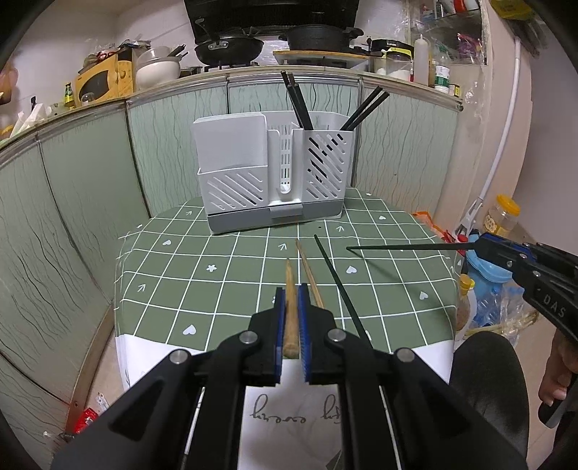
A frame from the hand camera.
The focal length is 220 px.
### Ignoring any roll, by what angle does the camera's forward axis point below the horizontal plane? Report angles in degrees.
36

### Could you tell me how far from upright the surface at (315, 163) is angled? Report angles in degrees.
3

